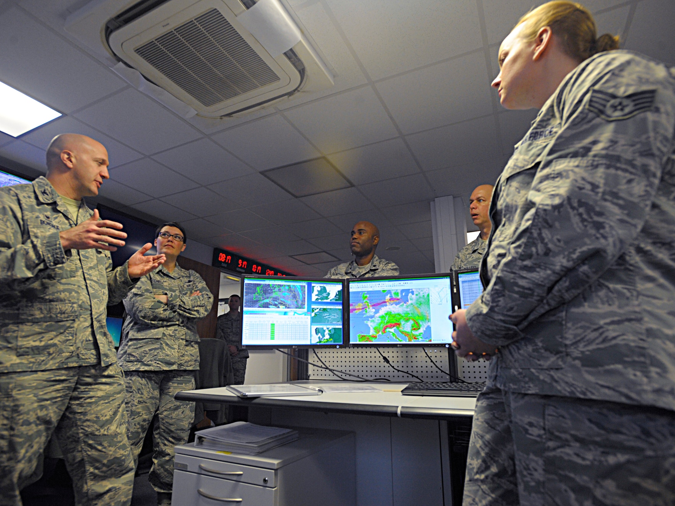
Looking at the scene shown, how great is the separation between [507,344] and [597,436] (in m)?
0.18

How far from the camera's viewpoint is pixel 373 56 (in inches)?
86.7

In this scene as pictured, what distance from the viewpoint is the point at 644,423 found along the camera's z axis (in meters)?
0.50

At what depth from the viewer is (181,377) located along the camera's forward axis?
7.41 feet

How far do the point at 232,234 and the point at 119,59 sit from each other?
3351 mm

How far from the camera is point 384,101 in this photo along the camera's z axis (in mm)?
2615

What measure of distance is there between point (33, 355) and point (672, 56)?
3.48 metres

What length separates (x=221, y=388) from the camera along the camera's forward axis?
1452 mm

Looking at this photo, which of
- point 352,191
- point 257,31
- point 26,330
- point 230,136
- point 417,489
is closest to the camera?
point 26,330

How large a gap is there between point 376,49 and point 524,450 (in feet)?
7.06

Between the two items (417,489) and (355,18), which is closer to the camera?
(417,489)

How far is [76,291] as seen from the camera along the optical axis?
1.28 m

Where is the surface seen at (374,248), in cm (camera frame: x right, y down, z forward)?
(30, -4, 306)

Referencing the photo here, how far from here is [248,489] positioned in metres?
1.07

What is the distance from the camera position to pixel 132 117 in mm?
2703

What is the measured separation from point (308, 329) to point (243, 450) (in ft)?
1.93

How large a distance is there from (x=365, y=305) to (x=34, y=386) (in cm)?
120

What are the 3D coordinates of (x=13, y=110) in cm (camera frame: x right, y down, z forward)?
(-236, -104, 264)

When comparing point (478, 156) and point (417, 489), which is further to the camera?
point (478, 156)

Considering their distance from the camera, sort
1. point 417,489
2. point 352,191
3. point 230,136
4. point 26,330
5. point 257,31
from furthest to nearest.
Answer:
point 352,191
point 230,136
point 257,31
point 417,489
point 26,330

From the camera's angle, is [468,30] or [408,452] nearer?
[408,452]

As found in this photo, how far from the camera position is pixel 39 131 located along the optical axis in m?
2.85

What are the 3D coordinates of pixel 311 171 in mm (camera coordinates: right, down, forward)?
(-250, -783, 3570)
